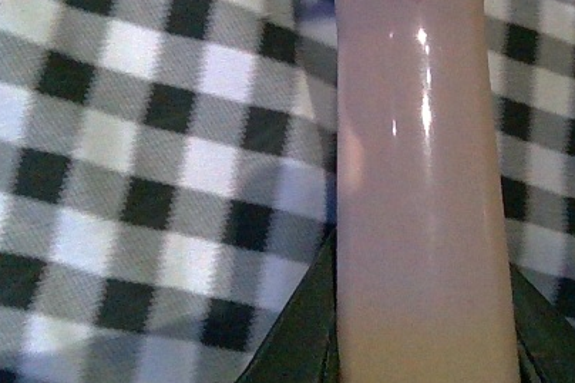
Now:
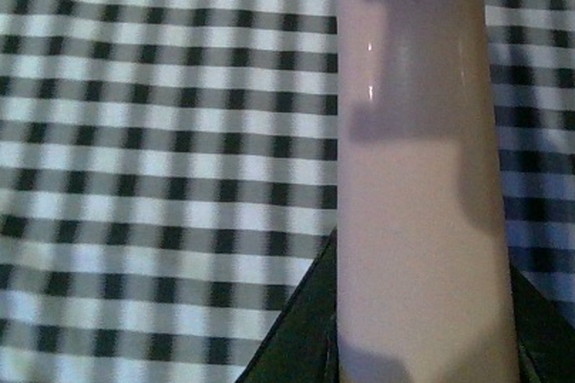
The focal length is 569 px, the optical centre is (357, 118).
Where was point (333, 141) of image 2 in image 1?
out of view
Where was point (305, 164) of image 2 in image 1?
[554, 80]
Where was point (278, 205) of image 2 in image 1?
[514, 136]
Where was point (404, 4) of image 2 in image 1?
moved
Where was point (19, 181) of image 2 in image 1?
out of view
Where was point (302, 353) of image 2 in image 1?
on the gripper
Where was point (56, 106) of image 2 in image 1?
out of view
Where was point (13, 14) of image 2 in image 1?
out of view
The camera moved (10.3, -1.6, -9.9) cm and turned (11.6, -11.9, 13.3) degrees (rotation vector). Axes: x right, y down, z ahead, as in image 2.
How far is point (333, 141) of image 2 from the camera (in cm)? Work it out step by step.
Same point in image 1: out of view, so can't triangulate
Depth ≈ 24.0 cm
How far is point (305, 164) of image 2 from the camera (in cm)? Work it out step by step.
Same point in image 1: (554, 80)
Lens distortion: small
Corrected for the turn = (554, 80) rotated by (-11.6, 11.9, -13.3) degrees = (696, 133)
Disparity in x = 696 - 305 = 391 px
Pixels from centre = 696 - 357 = 339 px
Depth = (focal length * move right - pixels from centre * move ahead) / disparity = (569 * 10.3 - 339 * (-9.9)) / 391 = (5860.7 - (-3356.1)) / 391 = 9216.8 / 391 = 23.6 cm
